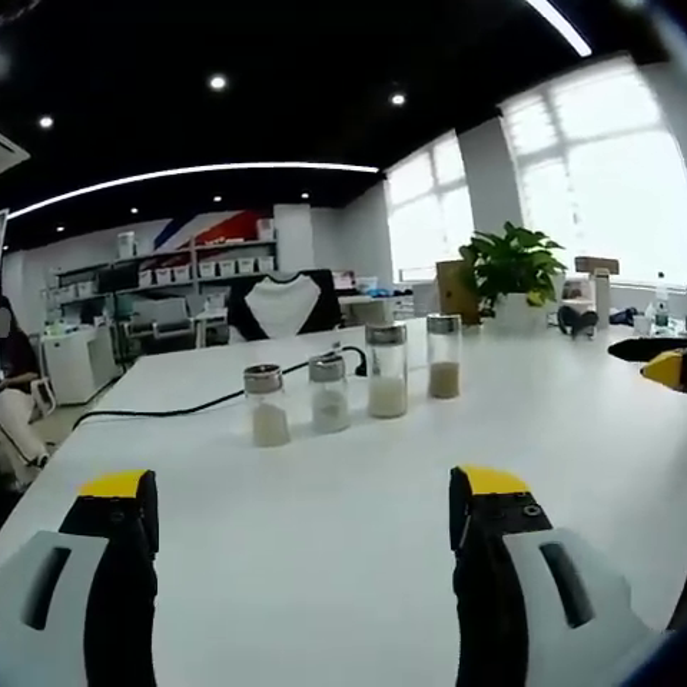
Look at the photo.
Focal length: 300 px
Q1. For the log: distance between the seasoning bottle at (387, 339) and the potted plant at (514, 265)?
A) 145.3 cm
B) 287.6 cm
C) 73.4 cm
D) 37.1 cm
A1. C)

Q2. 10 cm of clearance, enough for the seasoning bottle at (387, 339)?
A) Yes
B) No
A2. A)

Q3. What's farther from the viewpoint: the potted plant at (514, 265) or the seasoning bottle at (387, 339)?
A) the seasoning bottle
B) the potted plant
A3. B)

